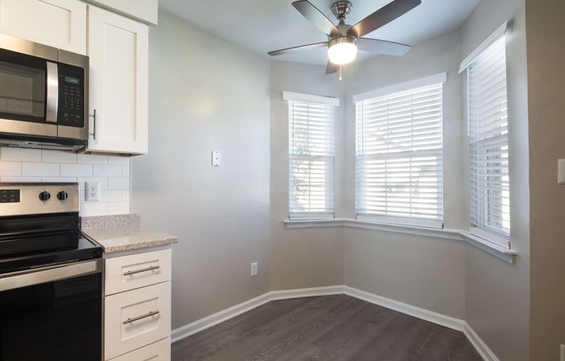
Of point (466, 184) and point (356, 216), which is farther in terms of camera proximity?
point (356, 216)

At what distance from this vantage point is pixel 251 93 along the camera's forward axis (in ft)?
8.87

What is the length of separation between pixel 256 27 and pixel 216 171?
1.22 metres

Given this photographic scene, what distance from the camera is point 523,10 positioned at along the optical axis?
5.03 feet

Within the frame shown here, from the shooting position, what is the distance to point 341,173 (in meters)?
3.08

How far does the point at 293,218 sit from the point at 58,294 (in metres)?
2.07

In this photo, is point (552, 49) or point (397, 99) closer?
point (552, 49)

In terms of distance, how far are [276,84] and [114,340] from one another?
2.43 metres

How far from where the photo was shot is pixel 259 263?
2.76 metres

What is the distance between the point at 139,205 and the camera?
198 cm

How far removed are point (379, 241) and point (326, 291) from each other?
785 millimetres

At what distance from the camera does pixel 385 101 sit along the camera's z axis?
2.81 metres

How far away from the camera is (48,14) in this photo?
142 centimetres

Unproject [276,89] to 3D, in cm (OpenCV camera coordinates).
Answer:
(-7, -92, 288)

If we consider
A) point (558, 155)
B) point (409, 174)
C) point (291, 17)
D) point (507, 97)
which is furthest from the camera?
point (409, 174)

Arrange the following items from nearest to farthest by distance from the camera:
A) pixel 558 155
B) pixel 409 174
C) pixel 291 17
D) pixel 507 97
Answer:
pixel 558 155 < pixel 507 97 < pixel 291 17 < pixel 409 174

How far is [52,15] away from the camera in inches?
56.1

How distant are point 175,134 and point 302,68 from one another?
5.04 feet

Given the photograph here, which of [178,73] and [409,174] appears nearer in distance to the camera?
[178,73]

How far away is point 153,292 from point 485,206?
7.33ft

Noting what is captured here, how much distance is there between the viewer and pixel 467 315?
224 centimetres

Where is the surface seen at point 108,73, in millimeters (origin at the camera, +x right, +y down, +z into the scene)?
(-978, -603, 1600)

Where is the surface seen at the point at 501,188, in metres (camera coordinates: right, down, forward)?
(1.41, 0.05, 1.83)
